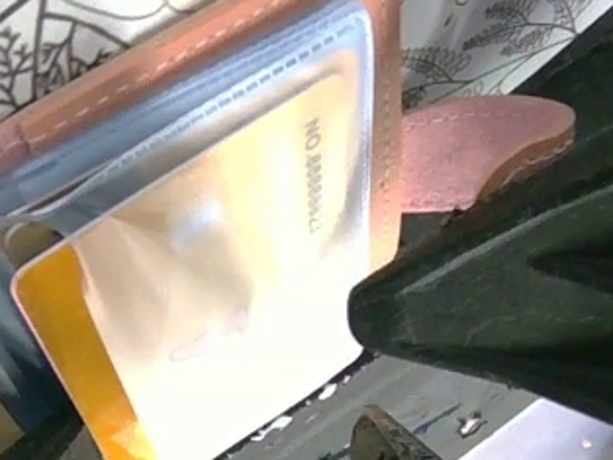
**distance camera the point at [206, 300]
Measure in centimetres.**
Approximately 13.0 centimetres

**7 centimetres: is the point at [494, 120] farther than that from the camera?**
Yes

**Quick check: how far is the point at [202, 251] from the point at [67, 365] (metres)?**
Approximately 0.025 metres

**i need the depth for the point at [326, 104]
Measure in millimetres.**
Approximately 122 millimetres

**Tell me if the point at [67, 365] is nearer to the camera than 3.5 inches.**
No

